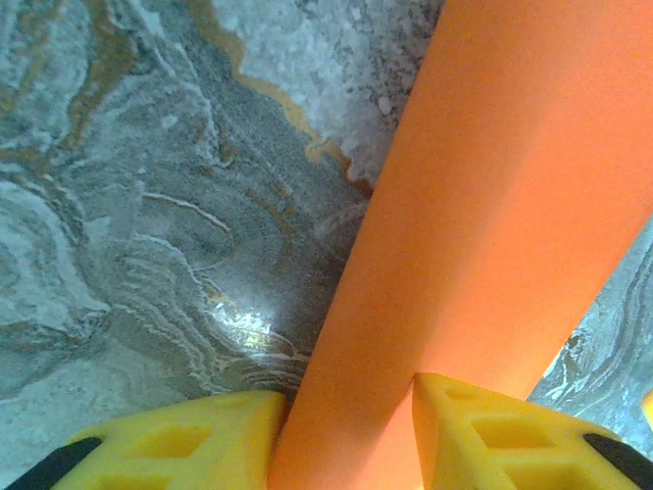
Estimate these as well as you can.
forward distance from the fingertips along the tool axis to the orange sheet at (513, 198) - 0.01m
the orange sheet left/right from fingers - right by 0.04m
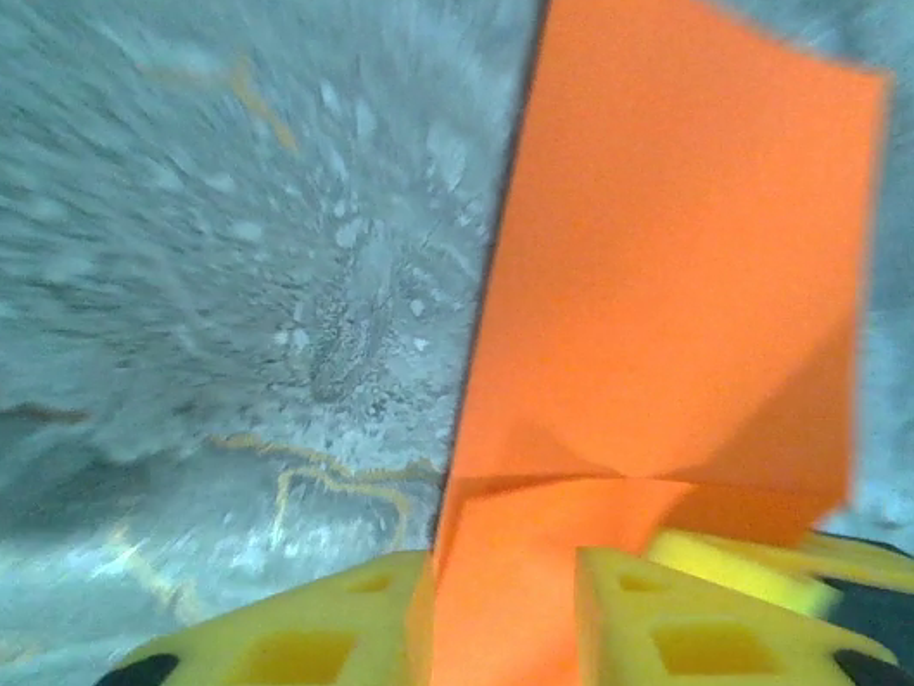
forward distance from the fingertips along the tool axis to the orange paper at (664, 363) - 0.07m
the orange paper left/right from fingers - right by 0.04m
